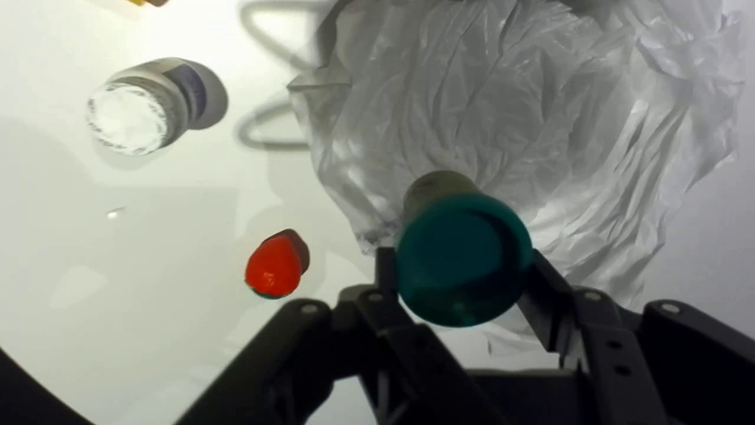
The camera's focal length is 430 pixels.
**Question:** Suppose you list the objects from nearest to farthest relative to the camera. Is the red strawberry at pixel (274,268) listed earlier than the white-capped bottle at pixel (139,112)?
[A] yes [B] no
**Answer:** B

**Question:** If the rule is 'grab the white-capped bottle at pixel (139,112) unless it is closer to the camera than the red strawberry at pixel (274,268)', should the white-capped bottle at pixel (139,112) be grabbed?
[A] yes [B] no
**Answer:** B

**Question:** If the box drawn around the white-capped bottle at pixel (139,112) is expanded until it covers the red strawberry at pixel (274,268) too, which vertical edge of the box stays where it was, the right or left one?
[A] right [B] left
**Answer:** B

**Question:** Pushing the red strawberry at pixel (274,268) over toward the white-capped bottle at pixel (139,112): left or right, camera view?
[A] left [B] right
**Answer:** A

**Question:** A horizontal line sweeps down the photo from the top edge. Which of the white-capped bottle at pixel (139,112) or the red strawberry at pixel (274,268) does it touch first?
[A] the red strawberry [B] the white-capped bottle
**Answer:** B

